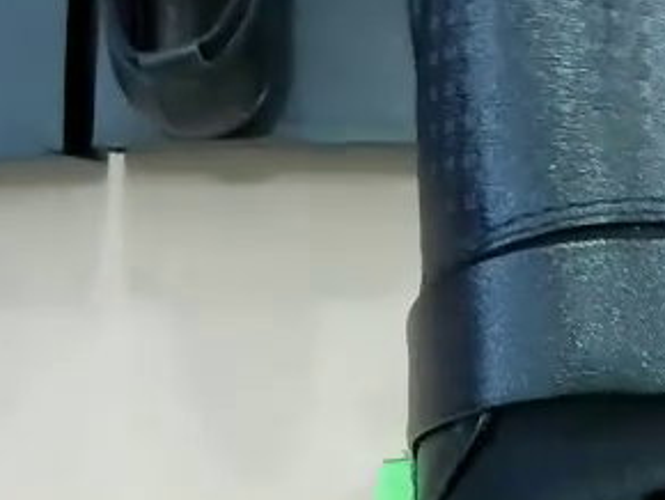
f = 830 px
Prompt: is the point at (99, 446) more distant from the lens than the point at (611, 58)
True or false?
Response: true

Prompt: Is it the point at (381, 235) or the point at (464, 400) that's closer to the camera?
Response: the point at (464, 400)

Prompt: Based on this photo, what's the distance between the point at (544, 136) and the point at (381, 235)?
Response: ~33.0cm

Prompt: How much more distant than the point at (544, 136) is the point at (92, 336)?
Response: ~32.9cm

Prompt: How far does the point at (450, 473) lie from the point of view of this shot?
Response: ~10.5cm

